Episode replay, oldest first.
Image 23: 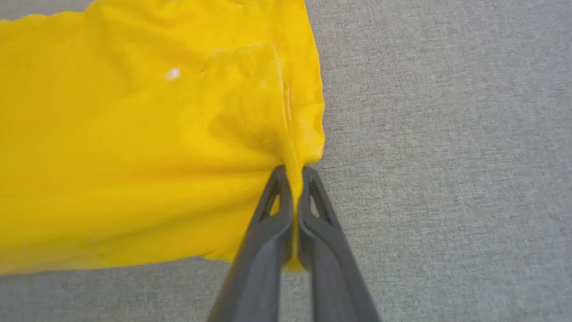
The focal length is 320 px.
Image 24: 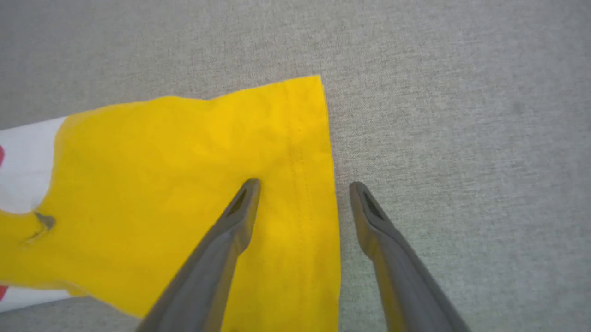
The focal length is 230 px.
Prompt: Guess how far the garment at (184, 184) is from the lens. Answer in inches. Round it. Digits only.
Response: 5

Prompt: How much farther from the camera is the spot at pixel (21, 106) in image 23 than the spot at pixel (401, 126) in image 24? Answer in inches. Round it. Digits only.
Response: 4

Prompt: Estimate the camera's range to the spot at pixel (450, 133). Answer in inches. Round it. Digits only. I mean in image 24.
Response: 4

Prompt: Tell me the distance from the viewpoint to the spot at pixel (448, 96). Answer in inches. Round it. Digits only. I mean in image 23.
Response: 7

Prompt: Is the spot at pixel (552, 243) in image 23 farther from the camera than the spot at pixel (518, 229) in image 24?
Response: yes

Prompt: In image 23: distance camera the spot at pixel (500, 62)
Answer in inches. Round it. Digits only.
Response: 7

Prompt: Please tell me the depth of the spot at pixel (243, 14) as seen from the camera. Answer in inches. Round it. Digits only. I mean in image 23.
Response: 8

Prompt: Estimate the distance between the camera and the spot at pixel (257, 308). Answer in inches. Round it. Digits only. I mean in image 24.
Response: 4

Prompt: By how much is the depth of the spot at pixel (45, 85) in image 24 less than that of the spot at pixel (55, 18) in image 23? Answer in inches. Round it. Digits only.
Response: 3

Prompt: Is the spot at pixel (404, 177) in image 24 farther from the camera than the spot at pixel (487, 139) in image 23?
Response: no

